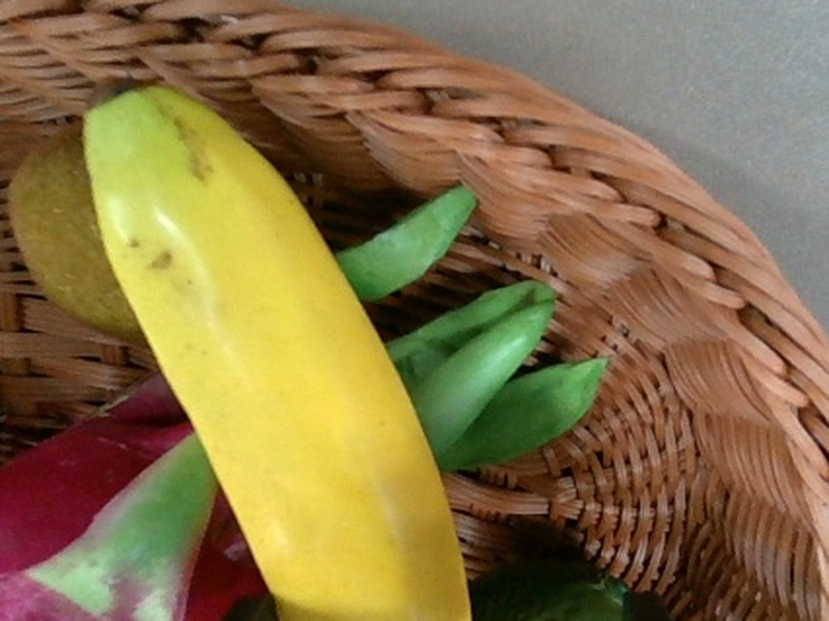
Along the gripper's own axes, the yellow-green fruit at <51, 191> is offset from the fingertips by 8.3 cm to the left, 9.2 cm up and 0.4 cm forward.
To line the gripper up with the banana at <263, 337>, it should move 3.0 cm to the left and 6.5 cm up.
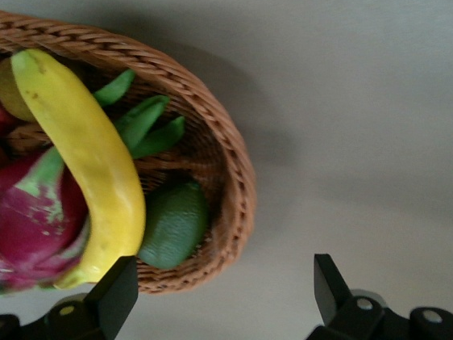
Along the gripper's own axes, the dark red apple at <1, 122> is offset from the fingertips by 17.8 cm to the left, 7.0 cm up and 8.5 cm forward.
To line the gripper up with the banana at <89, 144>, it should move 9.5 cm to the left and 5.6 cm up.
